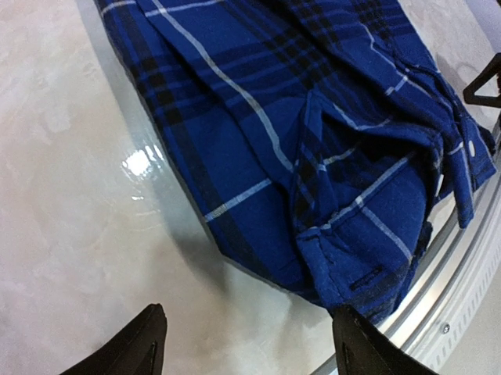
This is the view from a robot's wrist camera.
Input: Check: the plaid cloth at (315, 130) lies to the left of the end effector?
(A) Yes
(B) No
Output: (B)
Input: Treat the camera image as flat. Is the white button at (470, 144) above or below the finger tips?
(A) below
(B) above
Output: (B)
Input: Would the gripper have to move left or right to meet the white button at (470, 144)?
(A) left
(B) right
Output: (B)
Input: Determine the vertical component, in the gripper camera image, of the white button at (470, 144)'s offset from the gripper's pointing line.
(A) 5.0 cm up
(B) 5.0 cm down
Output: (A)
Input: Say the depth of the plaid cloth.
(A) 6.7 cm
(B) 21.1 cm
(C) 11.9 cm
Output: (C)
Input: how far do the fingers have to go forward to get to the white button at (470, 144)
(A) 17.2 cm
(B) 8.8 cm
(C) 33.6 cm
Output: (B)
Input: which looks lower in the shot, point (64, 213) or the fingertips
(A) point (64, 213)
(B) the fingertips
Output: (B)
